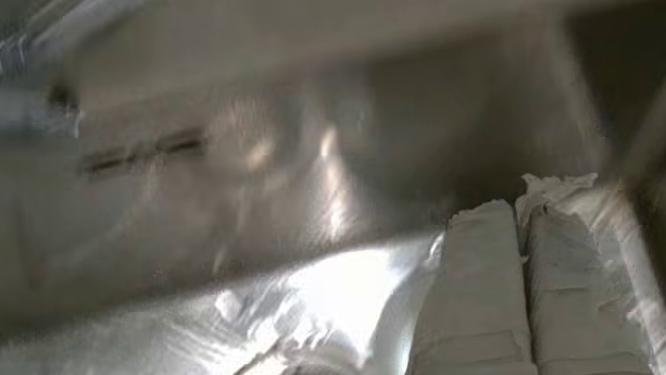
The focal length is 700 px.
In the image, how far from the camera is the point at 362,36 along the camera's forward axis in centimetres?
25.0

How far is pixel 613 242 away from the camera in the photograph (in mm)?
418

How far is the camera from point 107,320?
17.77 inches

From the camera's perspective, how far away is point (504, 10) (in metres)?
0.241

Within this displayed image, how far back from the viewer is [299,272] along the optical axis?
0.446 m

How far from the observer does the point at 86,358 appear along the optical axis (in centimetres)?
45.1

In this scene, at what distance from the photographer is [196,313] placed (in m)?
0.449

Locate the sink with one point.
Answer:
[77, 311]

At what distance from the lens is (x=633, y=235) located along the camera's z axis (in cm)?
40.3
